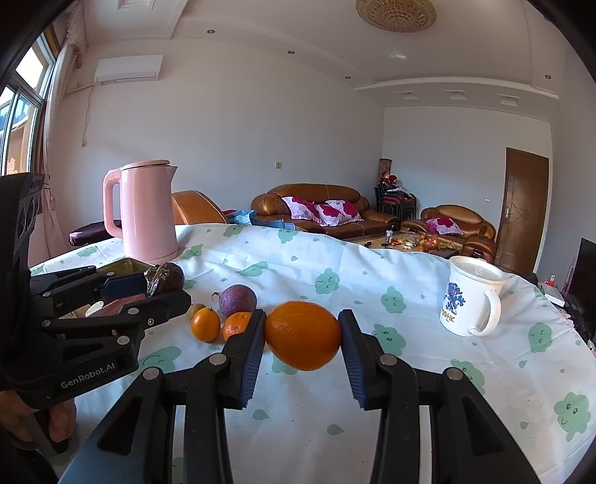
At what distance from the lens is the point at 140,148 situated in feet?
5.844

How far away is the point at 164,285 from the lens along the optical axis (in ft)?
0.454

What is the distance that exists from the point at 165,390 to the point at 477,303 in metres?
0.332

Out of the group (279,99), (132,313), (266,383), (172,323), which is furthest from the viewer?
(279,99)

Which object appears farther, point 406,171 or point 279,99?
point 406,171

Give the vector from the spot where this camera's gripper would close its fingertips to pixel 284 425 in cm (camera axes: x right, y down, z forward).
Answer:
(-1.4, 10.0, 1.9)

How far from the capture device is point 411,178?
3847mm

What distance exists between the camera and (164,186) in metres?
0.417

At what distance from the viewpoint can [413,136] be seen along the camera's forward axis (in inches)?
142.36

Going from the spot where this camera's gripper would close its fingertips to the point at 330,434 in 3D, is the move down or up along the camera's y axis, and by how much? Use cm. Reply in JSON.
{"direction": "down", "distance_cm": 10.6}

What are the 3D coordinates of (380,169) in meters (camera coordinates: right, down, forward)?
(1.627, -1.780, 4.262)

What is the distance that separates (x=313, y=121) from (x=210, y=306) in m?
3.470

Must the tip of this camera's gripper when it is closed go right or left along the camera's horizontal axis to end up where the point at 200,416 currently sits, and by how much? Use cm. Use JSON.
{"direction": "left", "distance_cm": 2.9}

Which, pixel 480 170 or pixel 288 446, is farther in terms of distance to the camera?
pixel 480 170

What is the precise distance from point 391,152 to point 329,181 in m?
1.751

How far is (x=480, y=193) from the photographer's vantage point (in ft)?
9.508

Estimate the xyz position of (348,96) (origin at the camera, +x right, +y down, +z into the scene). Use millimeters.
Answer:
(856, -2847, 3291)

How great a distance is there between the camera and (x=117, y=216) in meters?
1.814

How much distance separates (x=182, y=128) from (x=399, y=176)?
385.8 cm

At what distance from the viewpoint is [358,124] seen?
11.853 ft

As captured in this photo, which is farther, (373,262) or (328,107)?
(328,107)

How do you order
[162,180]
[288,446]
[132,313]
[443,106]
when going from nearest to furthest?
[132,313] → [288,446] → [162,180] → [443,106]

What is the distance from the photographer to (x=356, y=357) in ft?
0.269

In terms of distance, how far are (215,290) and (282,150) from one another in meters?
2.960

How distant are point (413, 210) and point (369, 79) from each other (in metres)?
2.516

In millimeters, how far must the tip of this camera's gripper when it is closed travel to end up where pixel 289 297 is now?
224

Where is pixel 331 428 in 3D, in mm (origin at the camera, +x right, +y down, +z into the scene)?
(25, 140, 147)
